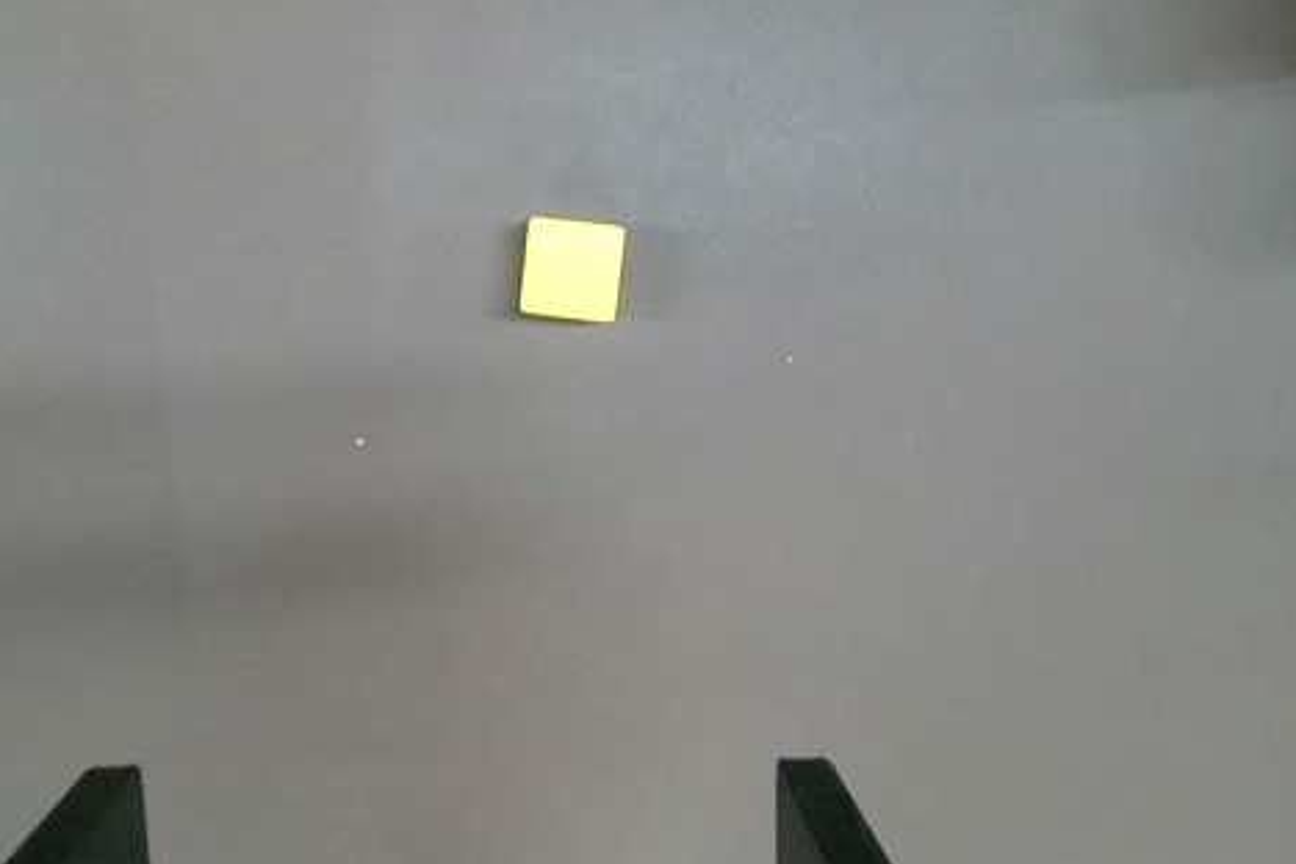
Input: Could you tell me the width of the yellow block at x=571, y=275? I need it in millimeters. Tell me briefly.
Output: To fit around the yellow block at x=571, y=275, the fingers should spread 51 millimeters.
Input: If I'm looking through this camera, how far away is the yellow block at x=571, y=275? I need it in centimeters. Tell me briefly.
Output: Measured from the camera, the yellow block at x=571, y=275 is 55.5 centimeters away.
